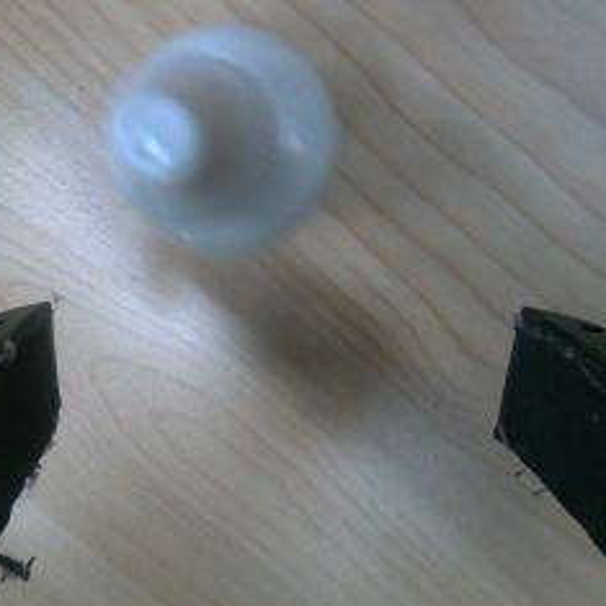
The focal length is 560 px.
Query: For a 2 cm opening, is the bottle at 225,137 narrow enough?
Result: No
